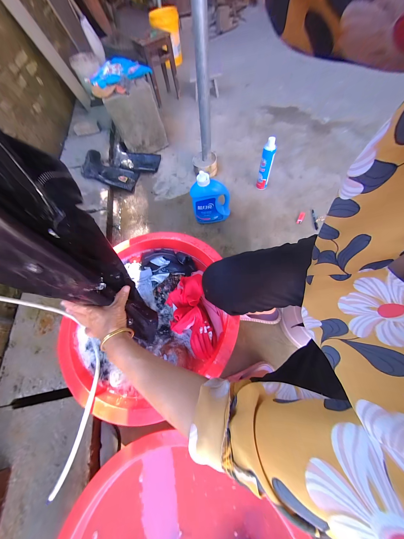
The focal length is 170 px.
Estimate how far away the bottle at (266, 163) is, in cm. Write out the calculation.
Edges: (273, 136), (259, 189)
Real size across the line of sight ≈ 31.9 cm
Size in pixels = √((273 - 259)² + (189 - 136)²) = 55 px
Distance = focal length · real size / size in pixels = 170 · 31.9 / 55 = 98.6 cm
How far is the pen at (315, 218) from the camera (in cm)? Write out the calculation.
Edges: (312, 209), (317, 230)
Real size across the line of sight ≈ 12.3 cm
Size in pixels = √((317 - 312)² + (230 - 209)²) = 22 px
Distance = focal length · real size / size in pixels = 170 · 12.3 / 22 = 95.0 cm
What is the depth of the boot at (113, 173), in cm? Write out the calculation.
Edges: (84, 161), (137, 180)
Real size across the line of sight ≈ 42.9 cm
Size in pixels = √((137 - 84)² + (180 - 161)²) = 56 px
Distance = focal length · real size / size in pixels = 170 · 42.9 / 56 = 130.2 cm
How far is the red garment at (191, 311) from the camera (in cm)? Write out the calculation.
Edges: (182, 277), (203, 360)
Real size across the line of sight ≈ 33.4 cm
Size in pixels = √((203 - 182)² + (360 - 277)²) = 86 px
Distance = focal length · real size / size in pixels = 170 · 33.4 / 86 = 66.0 cm
